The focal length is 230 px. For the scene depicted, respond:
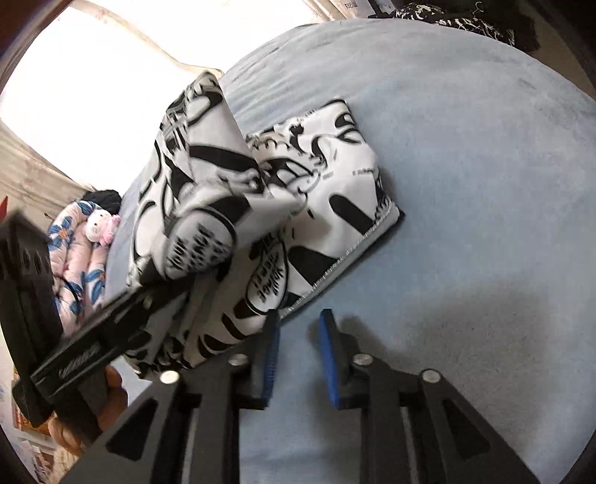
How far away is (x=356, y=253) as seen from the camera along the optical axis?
5.36 inches

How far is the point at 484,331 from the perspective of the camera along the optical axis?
0.082m

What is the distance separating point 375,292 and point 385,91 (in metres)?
0.229

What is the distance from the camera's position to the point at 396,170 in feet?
0.496

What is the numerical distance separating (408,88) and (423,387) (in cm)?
27.0

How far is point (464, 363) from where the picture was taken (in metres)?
0.083

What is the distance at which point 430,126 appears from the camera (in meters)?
0.147

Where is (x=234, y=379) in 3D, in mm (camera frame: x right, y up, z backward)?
(-23, -44, -71)

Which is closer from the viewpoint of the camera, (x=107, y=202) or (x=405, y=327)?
(x=405, y=327)

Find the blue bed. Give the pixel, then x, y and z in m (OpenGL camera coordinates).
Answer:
[465, 185], at (0.109, 0.046, -0.114)

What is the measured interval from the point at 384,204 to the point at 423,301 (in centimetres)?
6.1

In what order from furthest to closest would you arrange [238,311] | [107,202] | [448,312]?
[107,202] → [238,311] → [448,312]

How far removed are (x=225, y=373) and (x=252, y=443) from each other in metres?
0.109

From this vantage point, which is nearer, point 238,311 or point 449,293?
point 449,293

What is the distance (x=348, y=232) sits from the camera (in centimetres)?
13.4

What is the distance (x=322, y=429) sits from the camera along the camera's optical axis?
0.350 feet

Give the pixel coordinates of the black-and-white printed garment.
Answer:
(298, 208)

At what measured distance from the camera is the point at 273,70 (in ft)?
1.439

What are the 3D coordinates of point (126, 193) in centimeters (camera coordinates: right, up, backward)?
(-103.2, 37.7, -104.8)
